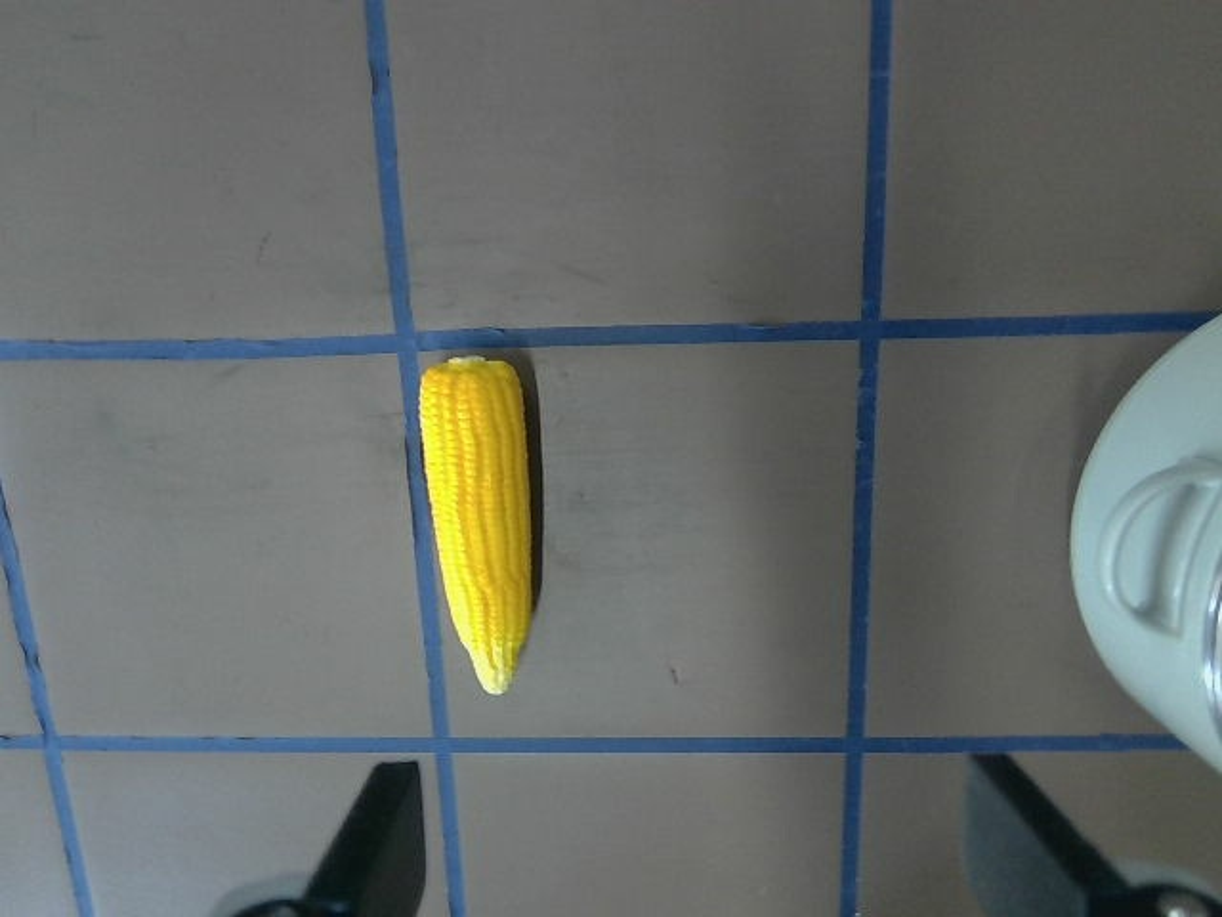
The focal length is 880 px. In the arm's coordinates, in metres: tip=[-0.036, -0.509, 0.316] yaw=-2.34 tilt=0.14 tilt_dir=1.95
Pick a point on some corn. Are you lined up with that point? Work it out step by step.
Corn: pixel (472, 419)
Going straight down, the gripper lands at: (674, 431)
Gap right in the image ≈ -0.097 m
Gap up in the image ≈ 0.015 m
Image right, in the arm's axes = (cos(yaw), sin(yaw)) = (cos(-2.34), sin(-2.34)) = (-0.696, -0.718)
Image up, in the arm's axes = (-sin(yaw), cos(yaw)) = (0.718, -0.696)
Move = gap right * image right + gap up * image up = -0.097 * (-0.696, -0.718) + 0.015 * (0.718, -0.696) = (0.078, 0.059) m
Target = tip + move = (-0.036, -0.509) + (0.078, 0.059) = (0.042, -0.450) m
Length of the move = sqrt(0.078^2 + 0.059^2) = 0.098 m
Lined up (within 0.02 m)? 0.098 >= 0.02, so no
